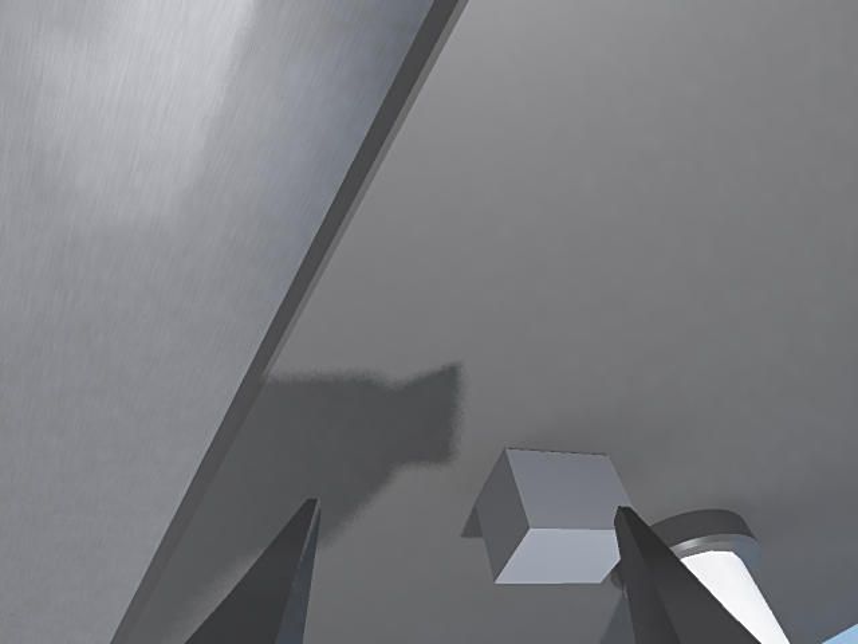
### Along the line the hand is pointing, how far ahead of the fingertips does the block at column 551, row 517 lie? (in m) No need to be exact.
0.08 m ahead.

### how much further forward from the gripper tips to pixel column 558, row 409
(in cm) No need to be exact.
Around 12 cm to go.

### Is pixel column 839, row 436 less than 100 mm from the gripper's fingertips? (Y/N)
N

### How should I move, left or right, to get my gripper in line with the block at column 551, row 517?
I'd say right.

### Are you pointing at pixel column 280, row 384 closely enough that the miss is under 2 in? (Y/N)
N

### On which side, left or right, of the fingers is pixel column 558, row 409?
Easy: right.

